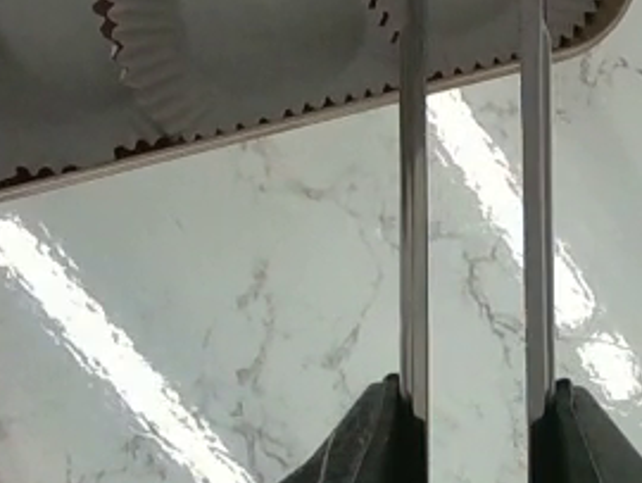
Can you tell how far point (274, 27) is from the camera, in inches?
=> I'd say 10.3 inches.
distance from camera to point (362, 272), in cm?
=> I'd say 28.7 centimeters.
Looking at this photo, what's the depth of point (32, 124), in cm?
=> Somewhere near 26.5 centimeters.
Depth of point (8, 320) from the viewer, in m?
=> 0.292 meters.
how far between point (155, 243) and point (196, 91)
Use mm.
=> Around 50 millimeters, point to point.
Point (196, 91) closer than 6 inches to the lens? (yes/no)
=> No
